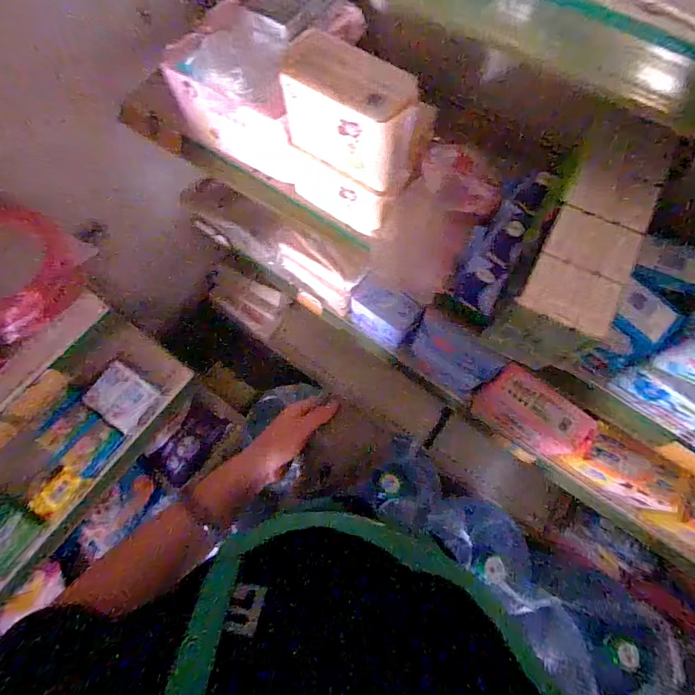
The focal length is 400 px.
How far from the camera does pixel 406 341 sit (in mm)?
938

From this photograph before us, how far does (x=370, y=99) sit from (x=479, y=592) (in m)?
1.011

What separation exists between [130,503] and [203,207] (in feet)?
2.853

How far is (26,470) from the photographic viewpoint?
841 millimetres

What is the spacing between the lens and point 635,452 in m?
0.781

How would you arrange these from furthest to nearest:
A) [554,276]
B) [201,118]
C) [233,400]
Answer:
[233,400] > [201,118] > [554,276]

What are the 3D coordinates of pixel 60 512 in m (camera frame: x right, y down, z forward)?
(-0.666, 0.383, 0.922)

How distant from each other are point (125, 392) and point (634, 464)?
1.123 m

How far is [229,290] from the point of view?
1293 mm

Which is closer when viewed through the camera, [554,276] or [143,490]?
[554,276]

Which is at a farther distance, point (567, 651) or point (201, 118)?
point (567, 651)

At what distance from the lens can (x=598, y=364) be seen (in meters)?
0.546

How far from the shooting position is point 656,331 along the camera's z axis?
1.479 ft

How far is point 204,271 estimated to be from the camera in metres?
1.213

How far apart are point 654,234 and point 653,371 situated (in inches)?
6.85

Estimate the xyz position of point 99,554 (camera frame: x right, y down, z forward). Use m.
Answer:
(-0.664, 0.556, 1.067)

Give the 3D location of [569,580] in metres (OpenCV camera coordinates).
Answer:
(0.503, 0.526, 0.900)

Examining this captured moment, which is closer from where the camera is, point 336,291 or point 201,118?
point 201,118

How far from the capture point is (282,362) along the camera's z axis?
4.895ft

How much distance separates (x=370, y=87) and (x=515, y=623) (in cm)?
108.5

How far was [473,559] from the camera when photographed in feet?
3.029

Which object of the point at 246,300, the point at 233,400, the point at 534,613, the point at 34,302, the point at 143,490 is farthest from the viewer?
the point at 233,400

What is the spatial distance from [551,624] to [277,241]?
3.559 feet
